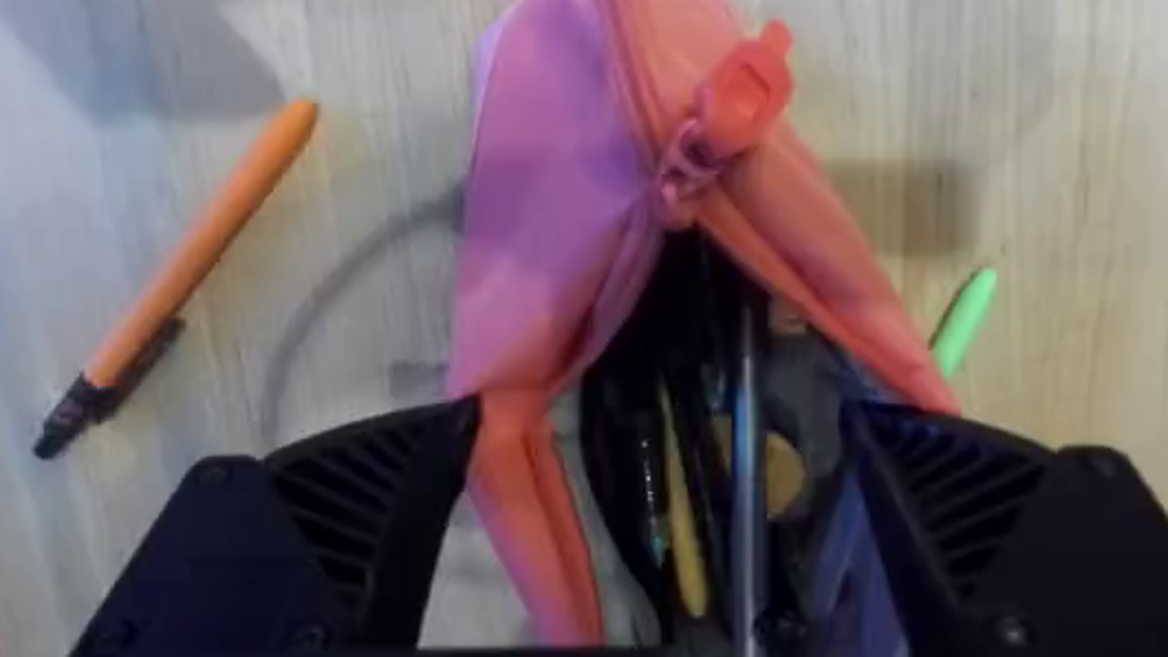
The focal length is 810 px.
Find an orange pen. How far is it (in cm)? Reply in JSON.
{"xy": [131, 349], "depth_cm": 25.5}
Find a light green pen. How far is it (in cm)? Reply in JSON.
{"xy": [968, 307], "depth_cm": 26.3}
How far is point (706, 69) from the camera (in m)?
0.19
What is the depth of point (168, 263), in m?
0.25
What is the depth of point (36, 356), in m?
0.26
